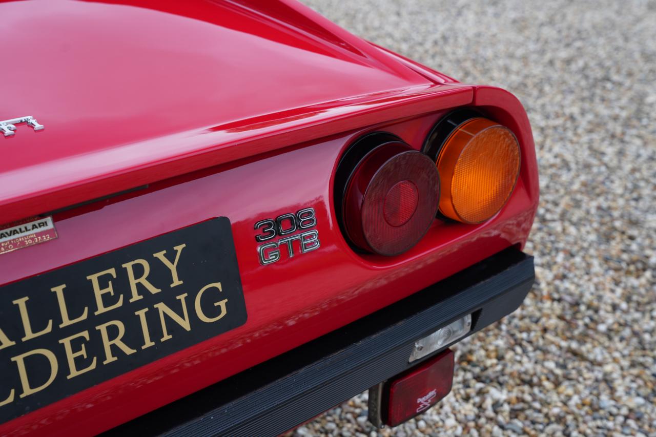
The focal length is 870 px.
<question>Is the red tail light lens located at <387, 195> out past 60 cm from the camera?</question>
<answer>yes</answer>
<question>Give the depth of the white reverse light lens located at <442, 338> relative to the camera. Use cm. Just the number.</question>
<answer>110.2</answer>
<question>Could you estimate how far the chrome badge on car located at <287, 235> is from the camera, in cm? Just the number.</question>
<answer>94.6</answer>
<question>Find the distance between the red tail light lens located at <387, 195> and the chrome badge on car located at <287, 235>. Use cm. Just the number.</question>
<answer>12.5</answer>
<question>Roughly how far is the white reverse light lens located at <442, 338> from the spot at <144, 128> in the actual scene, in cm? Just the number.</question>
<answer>46.0</answer>
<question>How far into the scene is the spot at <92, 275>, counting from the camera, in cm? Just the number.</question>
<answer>84.6</answer>
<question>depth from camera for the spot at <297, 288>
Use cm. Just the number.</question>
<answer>96.8</answer>
